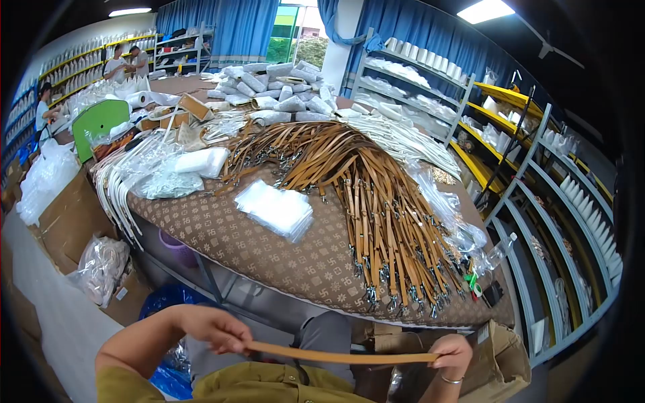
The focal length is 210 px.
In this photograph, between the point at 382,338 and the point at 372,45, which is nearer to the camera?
the point at 382,338

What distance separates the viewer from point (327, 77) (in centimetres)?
360.0

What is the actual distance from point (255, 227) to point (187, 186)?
0.284m

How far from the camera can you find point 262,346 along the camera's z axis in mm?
230

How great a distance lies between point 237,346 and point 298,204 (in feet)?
1.429

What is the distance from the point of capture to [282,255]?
506mm

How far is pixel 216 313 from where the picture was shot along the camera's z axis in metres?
0.242

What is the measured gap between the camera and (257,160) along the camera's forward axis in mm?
800

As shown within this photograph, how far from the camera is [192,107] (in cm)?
81.7

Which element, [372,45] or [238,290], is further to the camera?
[372,45]

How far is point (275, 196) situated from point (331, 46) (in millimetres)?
3799

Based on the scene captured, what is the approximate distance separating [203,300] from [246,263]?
63.7cm

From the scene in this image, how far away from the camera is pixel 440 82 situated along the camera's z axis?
3203 mm

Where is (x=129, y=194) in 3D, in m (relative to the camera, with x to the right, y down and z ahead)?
(-0.663, -0.040, 0.519)

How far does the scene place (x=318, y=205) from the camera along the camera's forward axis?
68.7cm

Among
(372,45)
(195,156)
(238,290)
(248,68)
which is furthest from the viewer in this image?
(372,45)

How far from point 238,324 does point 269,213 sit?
1.176 feet

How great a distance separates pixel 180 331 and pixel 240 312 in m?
0.797

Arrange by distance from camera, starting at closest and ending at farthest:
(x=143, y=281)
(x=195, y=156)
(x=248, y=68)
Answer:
(x=195, y=156), (x=143, y=281), (x=248, y=68)

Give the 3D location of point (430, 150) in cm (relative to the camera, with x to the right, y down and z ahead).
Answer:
(84.2, -39.9, 129.4)

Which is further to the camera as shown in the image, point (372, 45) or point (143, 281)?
point (372, 45)

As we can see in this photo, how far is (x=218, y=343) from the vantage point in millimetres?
217

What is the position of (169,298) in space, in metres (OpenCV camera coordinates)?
(-0.718, 0.462, 0.763)
